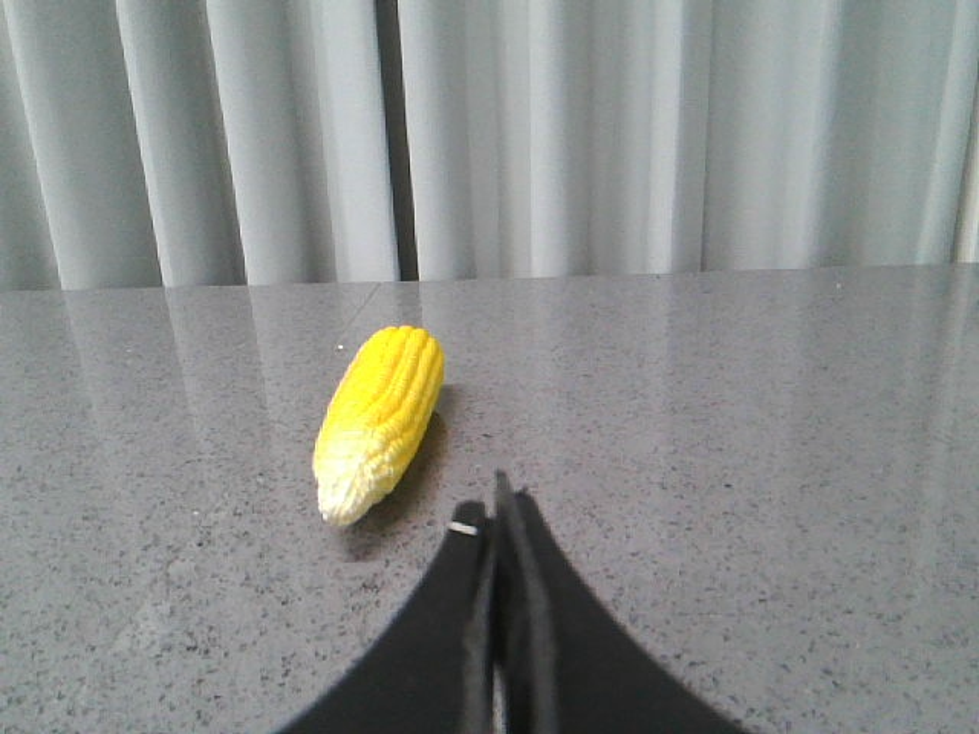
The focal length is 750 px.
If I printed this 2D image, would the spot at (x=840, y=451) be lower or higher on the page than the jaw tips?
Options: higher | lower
higher
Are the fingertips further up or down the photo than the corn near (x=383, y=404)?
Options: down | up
down
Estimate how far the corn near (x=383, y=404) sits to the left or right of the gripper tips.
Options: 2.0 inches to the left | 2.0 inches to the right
2.0 inches to the left
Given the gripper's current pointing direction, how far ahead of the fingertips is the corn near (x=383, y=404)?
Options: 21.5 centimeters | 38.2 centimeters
21.5 centimeters
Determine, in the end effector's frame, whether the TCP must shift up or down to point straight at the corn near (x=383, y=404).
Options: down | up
down
